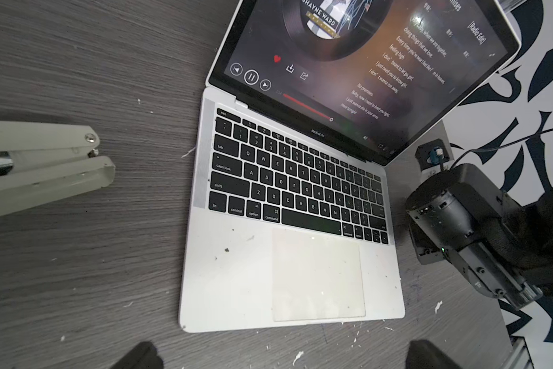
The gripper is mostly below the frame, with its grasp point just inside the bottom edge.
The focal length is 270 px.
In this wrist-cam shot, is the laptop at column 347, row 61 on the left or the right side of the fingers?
right
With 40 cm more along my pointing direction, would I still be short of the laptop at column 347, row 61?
no
